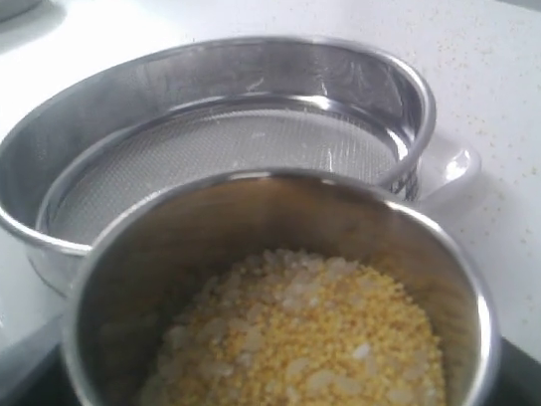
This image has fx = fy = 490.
Work out how far the spot at pixel 493,48 is from the camera's viewpoint. Answer: 40.8cm
If I'm looking through this camera, how far away is the spot at pixel 524,64? Answer: 37.9cm
Ranking the spot at pixel 224,9 and the spot at pixel 356,108 by distance from the camera, which comes out farther? Answer: the spot at pixel 224,9
Depth ordering question: the spot at pixel 115,200 in front of the spot at pixel 538,266 relative to the camera? (yes/no) Answer: no
